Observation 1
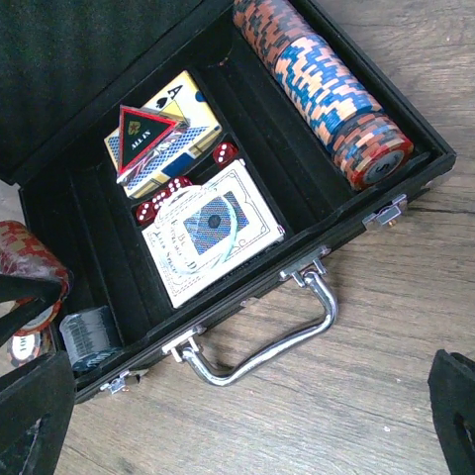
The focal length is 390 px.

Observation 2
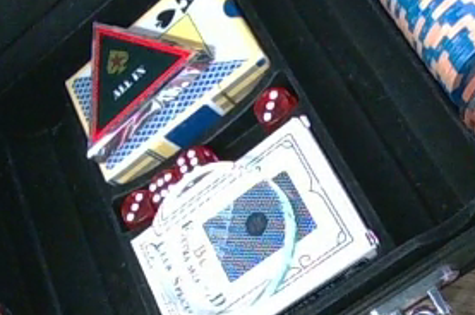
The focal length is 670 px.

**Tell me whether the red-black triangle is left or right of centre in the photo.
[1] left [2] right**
[1] left

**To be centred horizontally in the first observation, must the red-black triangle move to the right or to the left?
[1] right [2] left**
[1] right

